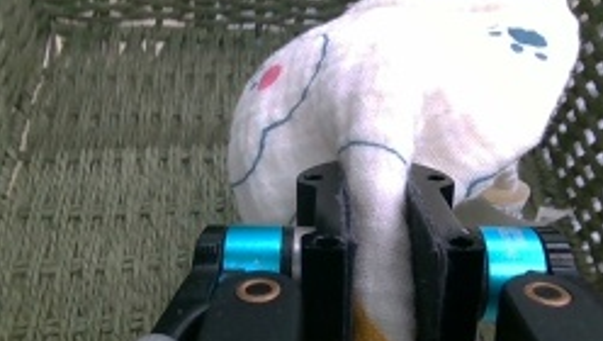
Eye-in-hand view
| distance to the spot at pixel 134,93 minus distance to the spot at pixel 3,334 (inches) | 3 |
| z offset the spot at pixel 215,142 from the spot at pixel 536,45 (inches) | 4 |
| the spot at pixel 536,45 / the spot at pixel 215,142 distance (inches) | 6 |
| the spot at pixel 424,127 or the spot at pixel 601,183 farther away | spot at pixel 601,183 |
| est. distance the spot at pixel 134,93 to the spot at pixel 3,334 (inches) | 5 |
